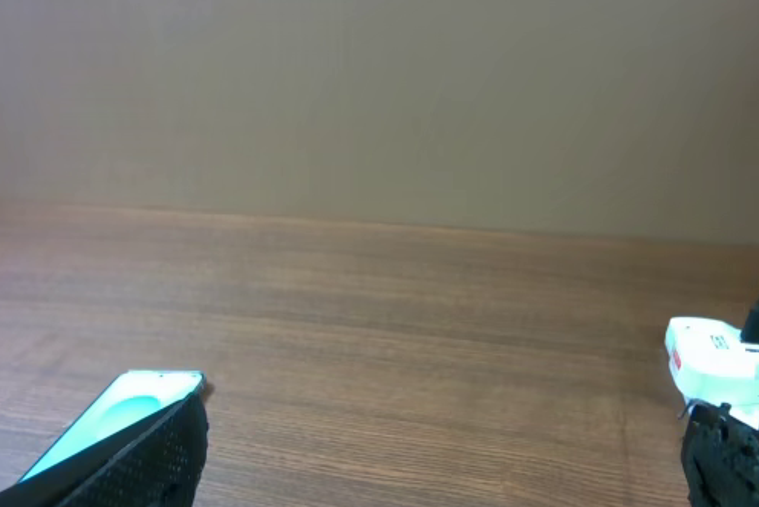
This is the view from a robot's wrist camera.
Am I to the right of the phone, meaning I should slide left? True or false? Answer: True
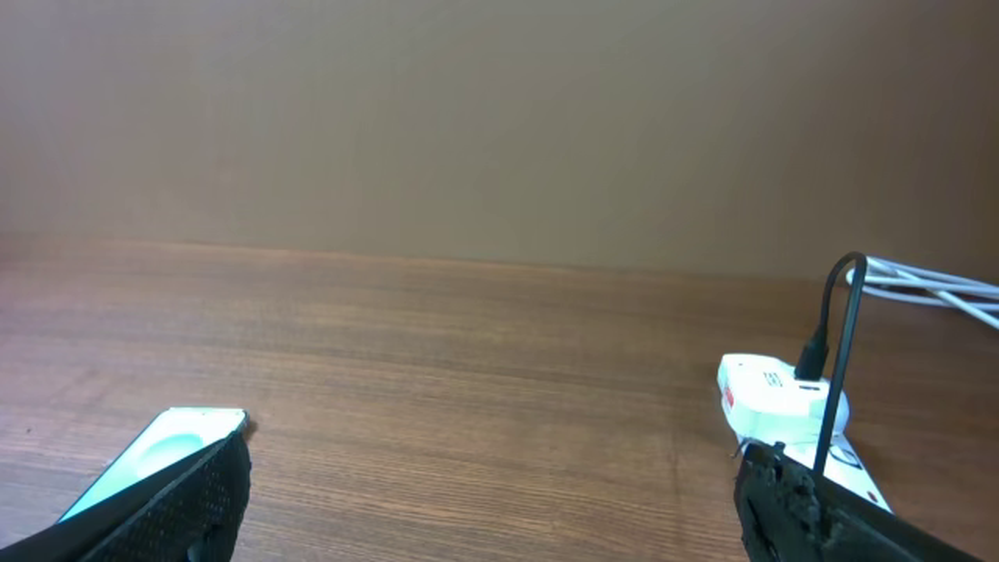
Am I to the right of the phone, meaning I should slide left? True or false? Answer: True
